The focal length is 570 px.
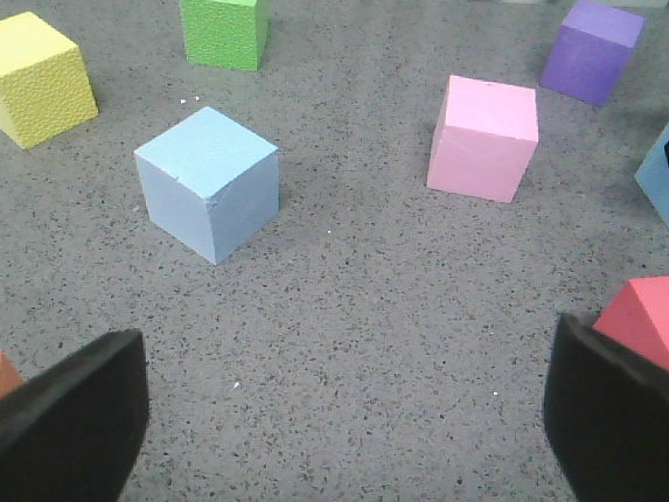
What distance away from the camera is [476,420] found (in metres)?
0.309

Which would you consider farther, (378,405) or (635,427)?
(378,405)

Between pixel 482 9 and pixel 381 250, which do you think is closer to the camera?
pixel 381 250

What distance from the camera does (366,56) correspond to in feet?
1.717

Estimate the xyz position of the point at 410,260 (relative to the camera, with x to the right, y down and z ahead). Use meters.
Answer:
(0.050, 0.006, 0.374)

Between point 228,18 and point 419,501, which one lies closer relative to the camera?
point 419,501

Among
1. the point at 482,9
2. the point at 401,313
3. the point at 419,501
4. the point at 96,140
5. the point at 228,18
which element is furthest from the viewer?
the point at 482,9

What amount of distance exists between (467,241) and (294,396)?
0.161 meters

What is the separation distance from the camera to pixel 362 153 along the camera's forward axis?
43.8 cm

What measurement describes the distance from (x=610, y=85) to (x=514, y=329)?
26.3 cm

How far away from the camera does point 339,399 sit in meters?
0.310

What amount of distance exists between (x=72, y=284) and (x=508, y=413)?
25.9 cm

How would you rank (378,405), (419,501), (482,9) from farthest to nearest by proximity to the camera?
(482,9) → (378,405) → (419,501)

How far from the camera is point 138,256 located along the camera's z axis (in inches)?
14.20

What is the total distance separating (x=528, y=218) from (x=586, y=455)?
13.26 inches

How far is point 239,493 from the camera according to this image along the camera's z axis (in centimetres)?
27.8

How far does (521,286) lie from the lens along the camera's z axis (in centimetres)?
36.7

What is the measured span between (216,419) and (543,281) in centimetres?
21.9

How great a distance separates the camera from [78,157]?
412 millimetres

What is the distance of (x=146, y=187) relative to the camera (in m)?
0.351

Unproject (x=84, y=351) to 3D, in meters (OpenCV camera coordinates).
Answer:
(-0.037, 0.015, 0.086)

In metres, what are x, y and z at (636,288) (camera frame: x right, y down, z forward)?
(0.157, 0.020, 0.298)
